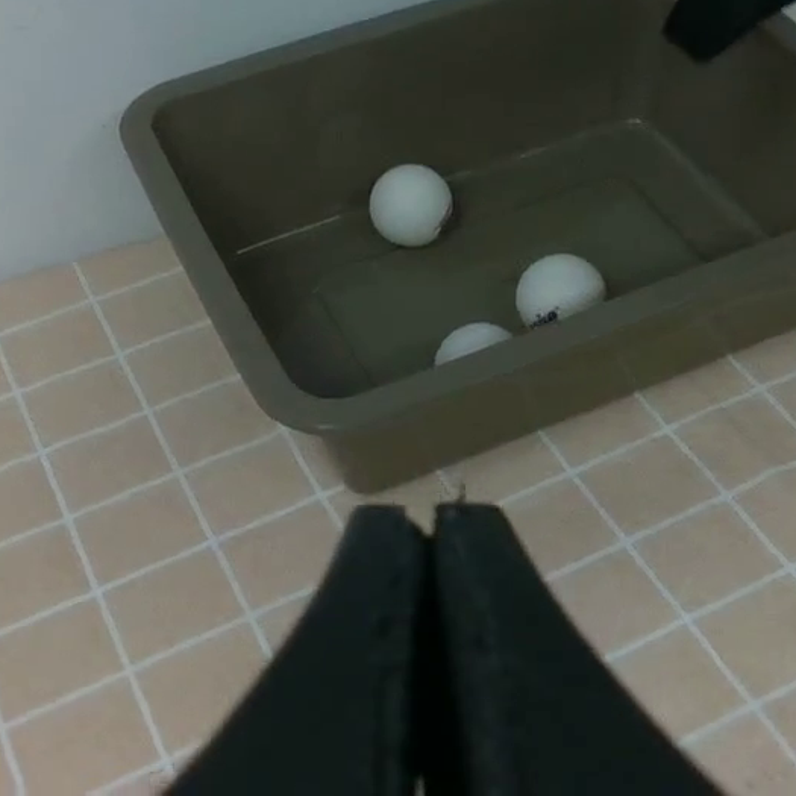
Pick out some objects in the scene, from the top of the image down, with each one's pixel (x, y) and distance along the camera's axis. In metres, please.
white ball: [410, 205]; 0.641 m
white ball: [555, 287]; 0.592 m
white ball: [469, 338]; 0.568 m

